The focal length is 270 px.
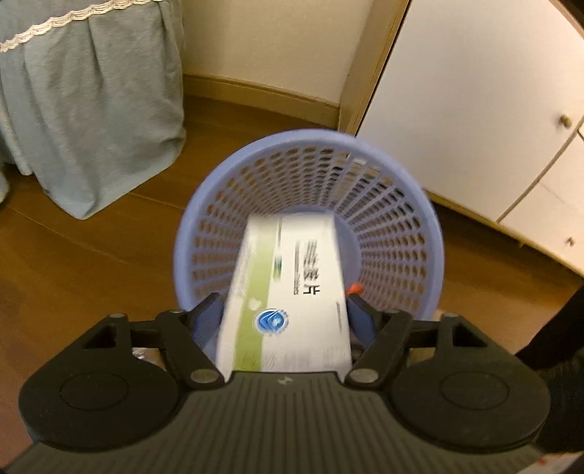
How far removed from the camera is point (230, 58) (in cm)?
60.5

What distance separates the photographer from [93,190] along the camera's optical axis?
0.408 meters

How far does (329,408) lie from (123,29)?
1.559ft

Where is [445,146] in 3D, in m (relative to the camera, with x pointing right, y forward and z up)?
(0.249, 0.370, 0.142)

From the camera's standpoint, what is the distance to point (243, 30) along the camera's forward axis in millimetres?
535

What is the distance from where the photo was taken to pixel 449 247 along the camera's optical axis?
1.826ft

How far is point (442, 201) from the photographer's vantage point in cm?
46.4

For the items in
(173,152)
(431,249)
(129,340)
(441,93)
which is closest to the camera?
(129,340)

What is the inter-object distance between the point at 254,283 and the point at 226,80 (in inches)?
27.96

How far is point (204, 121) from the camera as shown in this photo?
2.125 feet

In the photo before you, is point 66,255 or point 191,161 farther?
point 191,161

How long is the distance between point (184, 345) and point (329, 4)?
2.242 feet

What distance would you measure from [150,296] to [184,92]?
615 millimetres

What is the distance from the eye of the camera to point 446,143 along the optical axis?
36.5cm

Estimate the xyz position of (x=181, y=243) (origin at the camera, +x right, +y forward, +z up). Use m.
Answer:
(-0.093, 0.227, -0.008)

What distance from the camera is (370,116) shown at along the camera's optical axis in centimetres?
36.6

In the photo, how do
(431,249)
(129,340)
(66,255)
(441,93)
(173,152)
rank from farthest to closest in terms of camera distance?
1. (173,152)
2. (66,255)
3. (441,93)
4. (431,249)
5. (129,340)

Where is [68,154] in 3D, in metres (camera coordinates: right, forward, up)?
(-0.360, 0.323, 0.132)

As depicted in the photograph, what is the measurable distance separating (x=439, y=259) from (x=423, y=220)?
0.123 ft

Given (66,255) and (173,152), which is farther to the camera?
(173,152)

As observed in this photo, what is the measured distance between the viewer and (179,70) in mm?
413

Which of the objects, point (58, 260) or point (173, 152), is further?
point (173, 152)

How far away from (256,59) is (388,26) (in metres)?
0.452
